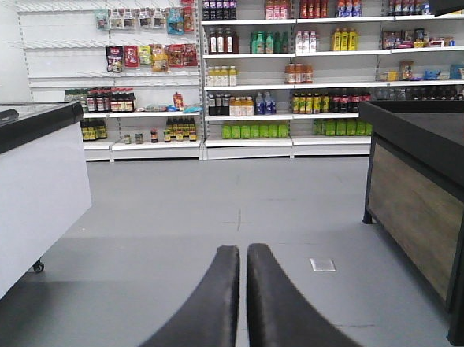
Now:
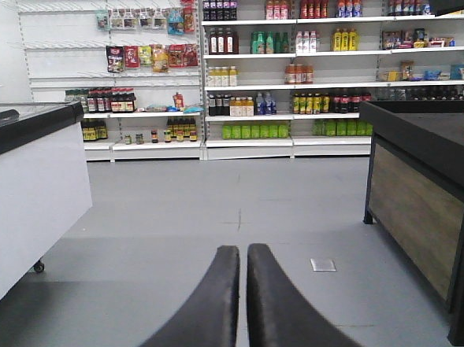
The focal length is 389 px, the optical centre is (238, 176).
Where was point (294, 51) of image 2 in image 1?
[293, 51]
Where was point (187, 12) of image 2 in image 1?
[187, 12]
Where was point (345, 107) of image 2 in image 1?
[345, 107]
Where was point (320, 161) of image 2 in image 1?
[319, 161]
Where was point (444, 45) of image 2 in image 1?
[444, 45]
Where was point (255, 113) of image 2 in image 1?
[255, 113]
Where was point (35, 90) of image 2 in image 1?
[35, 90]
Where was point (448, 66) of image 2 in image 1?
[448, 66]
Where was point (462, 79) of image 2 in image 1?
[461, 79]
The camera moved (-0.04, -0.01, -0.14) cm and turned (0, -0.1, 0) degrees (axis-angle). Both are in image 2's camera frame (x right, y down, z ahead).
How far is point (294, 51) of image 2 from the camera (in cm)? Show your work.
In image 1: (293, 51)
Lens distortion: small
Without the rotation = (293, 51) rotated by (0, 0.1, 0) degrees = (294, 51)
Parallax in x = 294 − 294 = 0 px, too small to triangulate
Depth ≈ 388.9 cm
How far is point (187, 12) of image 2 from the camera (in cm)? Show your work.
In image 1: (187, 12)
Lens distortion: small
Without the rotation = (187, 12) rotated by (0, 0.1, 0) degrees = (188, 12)
Parallax in x = 188 − 187 = 1 px, too small to triangulate
Depth ≈ 389.3 cm
